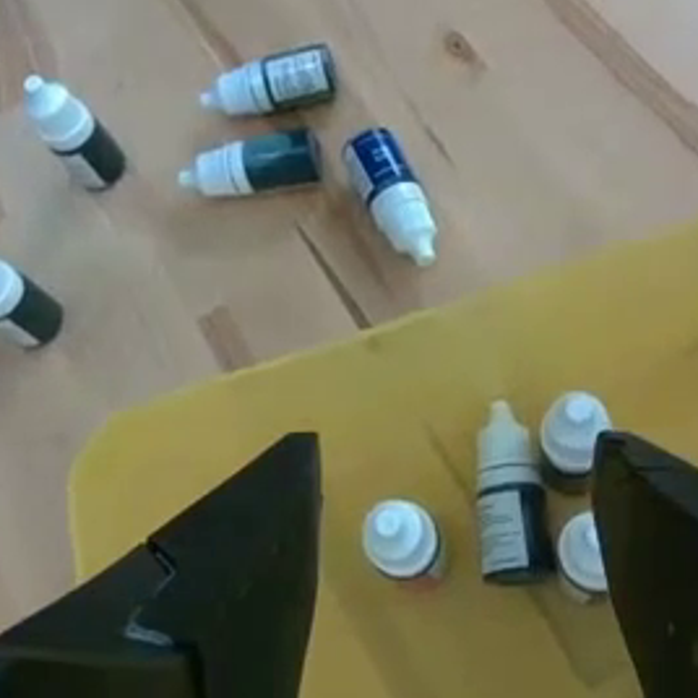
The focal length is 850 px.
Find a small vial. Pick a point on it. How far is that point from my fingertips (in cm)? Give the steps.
Where the fingertips would meet: at (475, 477), depth ~ 10.9 cm
Small vial: at (279, 82), depth ~ 29.1 cm
Ahead = object depth - fingertip depth = 29.1 - 10.9 = 18.2 cm
Right of the fingertips ~ -4.9 cm
Down from the fingertips ~ -10.5 cm
Straight-line distance = sqrt(ahead**2 + right**2 + down**2) = sqrt(18.2**2 + (-4.9)**2 + (-10.5)**2) = 21.6 cm
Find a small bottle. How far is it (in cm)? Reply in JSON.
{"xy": [9, 300], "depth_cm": 26.1}
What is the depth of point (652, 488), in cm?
9.2
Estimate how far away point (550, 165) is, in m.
0.279
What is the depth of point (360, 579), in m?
0.235
